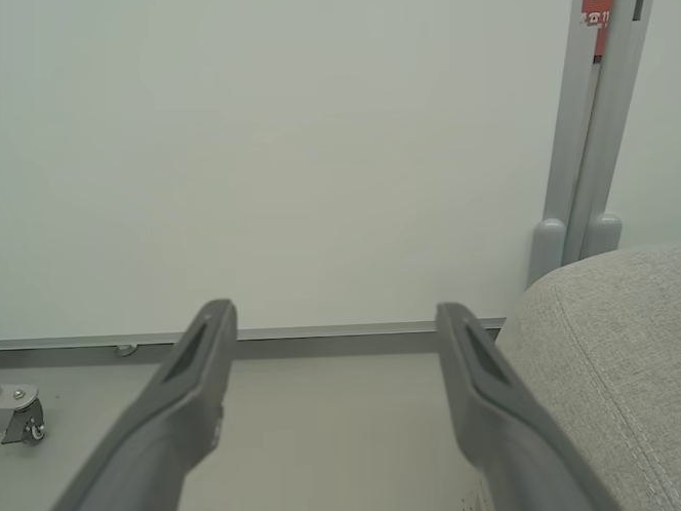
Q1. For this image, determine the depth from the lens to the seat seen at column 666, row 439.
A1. Roughly 24.6 centimetres.

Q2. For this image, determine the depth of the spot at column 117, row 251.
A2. Roughly 66.9 centimetres.

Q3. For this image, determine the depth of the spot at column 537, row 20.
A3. Roughly 52.3 centimetres.

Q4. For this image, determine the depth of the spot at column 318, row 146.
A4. Roughly 59.2 centimetres.

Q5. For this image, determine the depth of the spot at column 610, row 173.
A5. Roughly 60.3 centimetres.

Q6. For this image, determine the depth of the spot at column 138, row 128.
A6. Roughly 58.4 centimetres.

